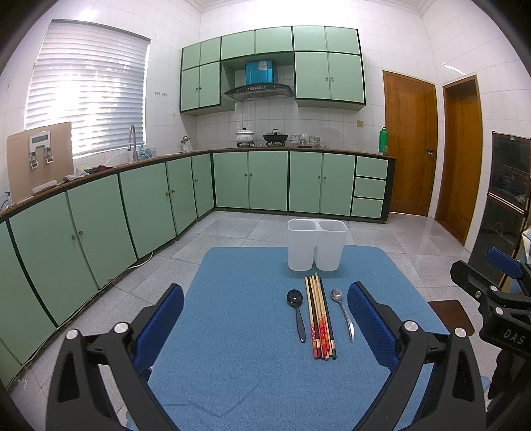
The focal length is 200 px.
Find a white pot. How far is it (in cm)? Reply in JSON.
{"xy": [245, 136], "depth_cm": 231.9}
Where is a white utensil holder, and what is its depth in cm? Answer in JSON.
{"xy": [317, 244], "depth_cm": 50.2}
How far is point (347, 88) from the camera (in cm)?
170.3
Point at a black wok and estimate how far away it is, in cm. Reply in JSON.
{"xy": [275, 136], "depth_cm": 223.0}
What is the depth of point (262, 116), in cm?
246.5
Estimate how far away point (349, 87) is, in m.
1.69
